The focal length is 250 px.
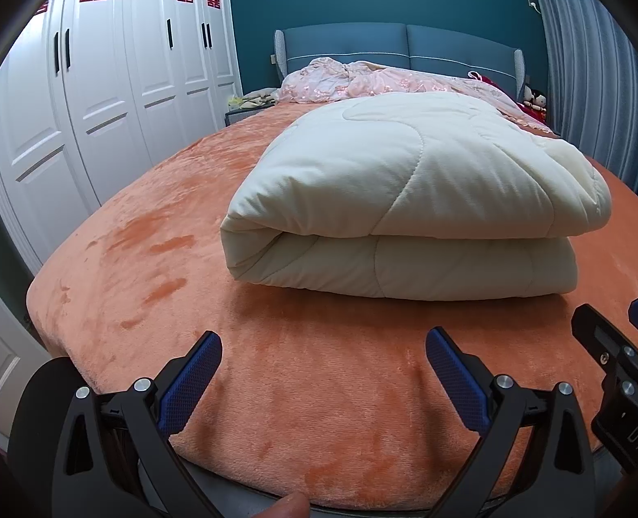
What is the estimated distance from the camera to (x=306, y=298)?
6.31 inches

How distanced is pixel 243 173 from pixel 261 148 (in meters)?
0.155

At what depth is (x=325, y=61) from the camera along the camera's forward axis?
4.210 feet

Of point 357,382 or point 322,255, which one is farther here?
point 322,255

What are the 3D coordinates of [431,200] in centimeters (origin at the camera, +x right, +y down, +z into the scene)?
(5.0, -2.6, 10.1)

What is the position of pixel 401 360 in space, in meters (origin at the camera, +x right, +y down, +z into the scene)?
(0.044, 0.054, 0.121)

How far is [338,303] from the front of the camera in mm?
155

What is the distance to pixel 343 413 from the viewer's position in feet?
0.341

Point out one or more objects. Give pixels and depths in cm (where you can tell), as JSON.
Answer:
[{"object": "orange bed cover", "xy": [158, 253], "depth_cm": 21.3}, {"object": "bedside table", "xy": [243, 113]}, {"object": "cream quilted comforter", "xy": [403, 187], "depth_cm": 10.2}]

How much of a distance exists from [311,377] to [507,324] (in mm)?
126

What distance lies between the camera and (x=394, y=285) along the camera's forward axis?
13.9 cm

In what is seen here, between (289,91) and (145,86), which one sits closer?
(145,86)

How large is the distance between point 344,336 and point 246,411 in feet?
0.224

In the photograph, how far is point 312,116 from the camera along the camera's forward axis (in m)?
0.180

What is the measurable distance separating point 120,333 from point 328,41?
2003 millimetres

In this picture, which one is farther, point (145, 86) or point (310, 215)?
point (145, 86)

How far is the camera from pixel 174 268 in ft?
0.632

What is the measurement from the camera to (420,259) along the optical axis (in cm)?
13.0
